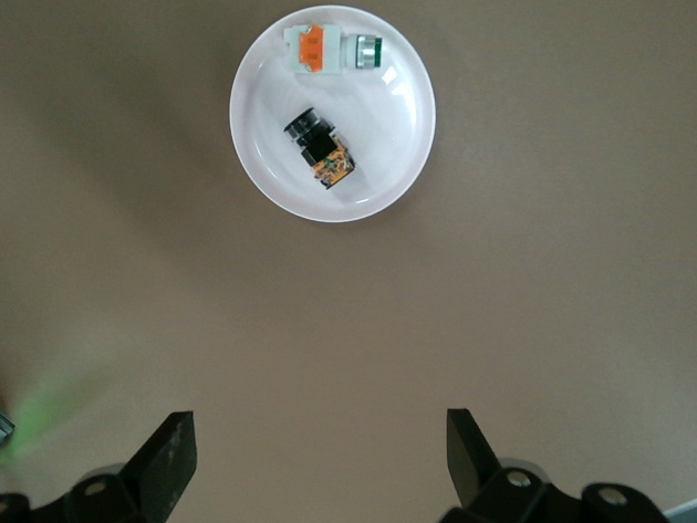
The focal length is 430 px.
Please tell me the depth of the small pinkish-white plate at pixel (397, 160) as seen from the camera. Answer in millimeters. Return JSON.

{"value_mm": 395}

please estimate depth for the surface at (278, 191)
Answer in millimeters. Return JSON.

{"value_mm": 415}

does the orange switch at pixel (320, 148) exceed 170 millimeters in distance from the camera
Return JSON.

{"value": true}

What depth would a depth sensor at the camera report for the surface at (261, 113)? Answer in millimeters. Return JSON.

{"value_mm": 395}

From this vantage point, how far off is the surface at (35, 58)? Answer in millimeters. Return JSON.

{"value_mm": 400}

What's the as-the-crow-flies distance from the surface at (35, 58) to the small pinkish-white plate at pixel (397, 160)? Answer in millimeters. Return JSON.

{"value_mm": 354}

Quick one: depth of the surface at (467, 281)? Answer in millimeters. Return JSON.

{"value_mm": 435}

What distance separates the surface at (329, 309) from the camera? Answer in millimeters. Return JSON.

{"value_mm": 461}

